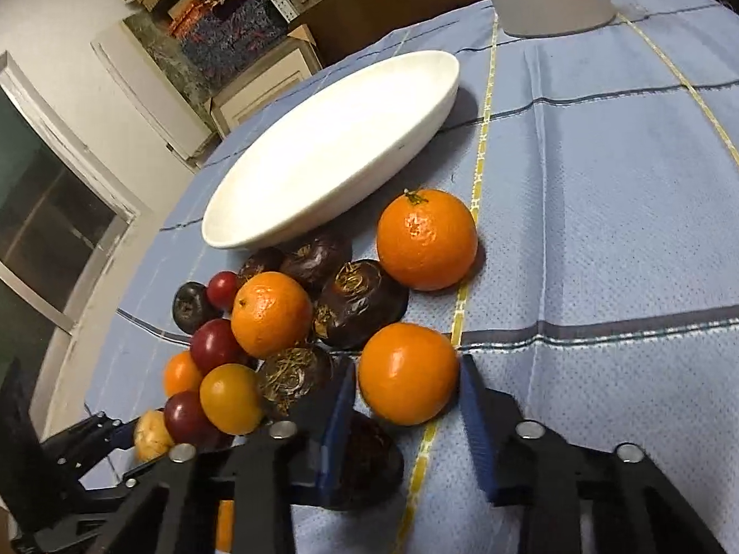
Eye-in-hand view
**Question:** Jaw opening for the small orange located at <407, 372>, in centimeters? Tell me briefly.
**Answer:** Maybe 3.4 cm.

